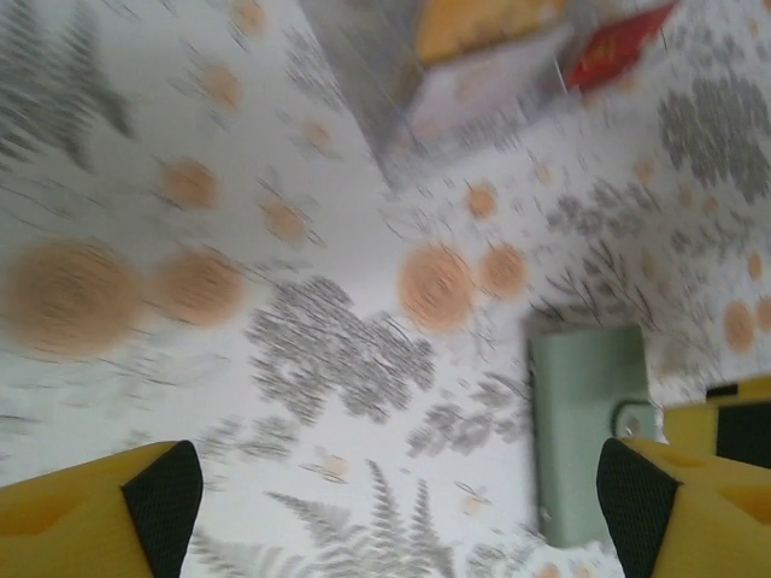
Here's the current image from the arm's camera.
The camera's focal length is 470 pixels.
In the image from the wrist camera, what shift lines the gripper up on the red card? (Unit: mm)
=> 118 millimetres to the right, 82 millimetres up
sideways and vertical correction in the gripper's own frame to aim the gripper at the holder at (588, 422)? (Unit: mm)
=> 97 millimetres to the right, 90 millimetres down
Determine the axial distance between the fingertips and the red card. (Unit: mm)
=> approx. 212 millimetres
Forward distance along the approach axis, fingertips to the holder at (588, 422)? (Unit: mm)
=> approx. 113 millimetres
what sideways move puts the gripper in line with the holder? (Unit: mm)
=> 97 millimetres to the right
